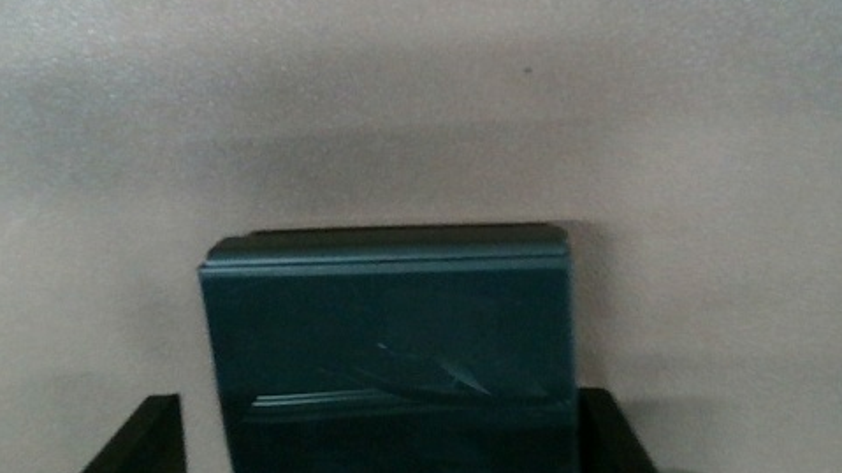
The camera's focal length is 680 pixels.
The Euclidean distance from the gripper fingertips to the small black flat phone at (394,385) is 4.1 cm.
